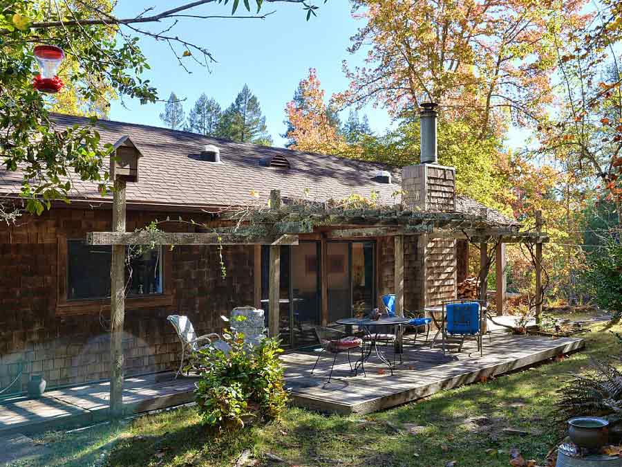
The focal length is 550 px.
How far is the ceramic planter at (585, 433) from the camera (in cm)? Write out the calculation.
Opposite edges: (567, 433), (608, 433)
Actual size ~ 29.9 cm
Apparent size = 608 - 567 = 41 px
Depth = focal length * actual size / apparent size = 550 * 29.9 / 41 = 401.1 cm
